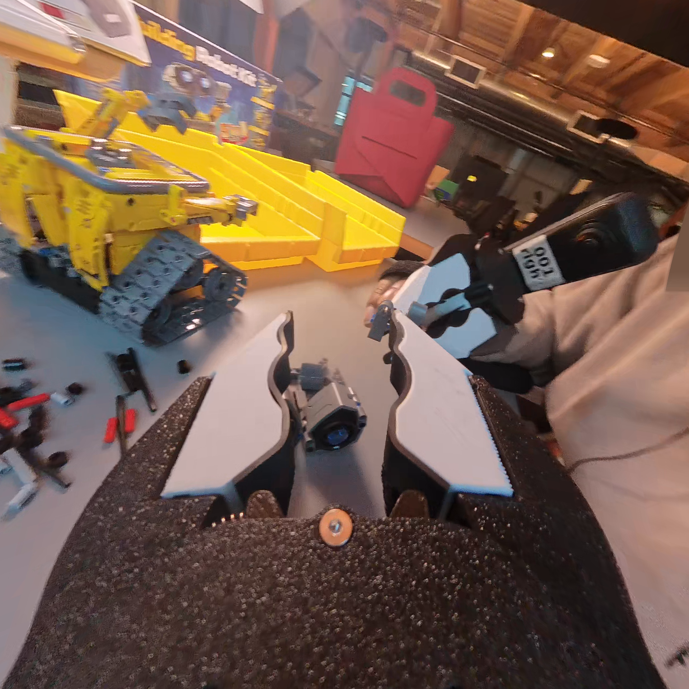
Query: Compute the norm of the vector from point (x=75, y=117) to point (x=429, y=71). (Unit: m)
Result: 6.601m or so.
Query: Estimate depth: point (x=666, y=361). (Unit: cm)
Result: Estimated at 21.0cm.
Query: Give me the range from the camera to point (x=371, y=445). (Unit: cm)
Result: It's roughly 23.9cm from the lens.
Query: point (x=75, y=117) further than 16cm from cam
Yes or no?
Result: Yes
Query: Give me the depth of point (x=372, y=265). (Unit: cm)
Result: Estimated at 60.5cm.
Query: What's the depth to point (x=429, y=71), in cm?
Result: Roughly 494.0cm from the viewpoint.
